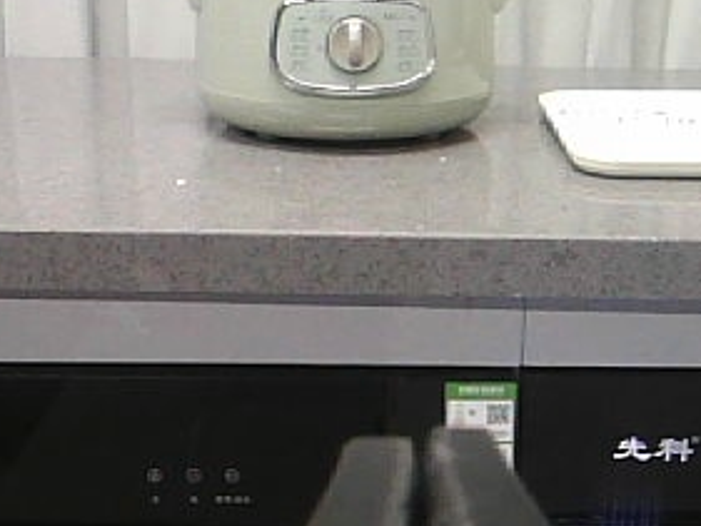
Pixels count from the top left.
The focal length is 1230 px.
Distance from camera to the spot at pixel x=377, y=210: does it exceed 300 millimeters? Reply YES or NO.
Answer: YES.
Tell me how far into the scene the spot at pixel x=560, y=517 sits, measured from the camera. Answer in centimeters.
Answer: 80.3 centimeters.
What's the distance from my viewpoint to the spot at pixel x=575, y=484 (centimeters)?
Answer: 79.6 centimeters.
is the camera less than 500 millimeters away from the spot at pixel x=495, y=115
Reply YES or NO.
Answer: NO.
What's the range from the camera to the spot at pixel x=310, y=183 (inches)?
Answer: 33.3 inches.
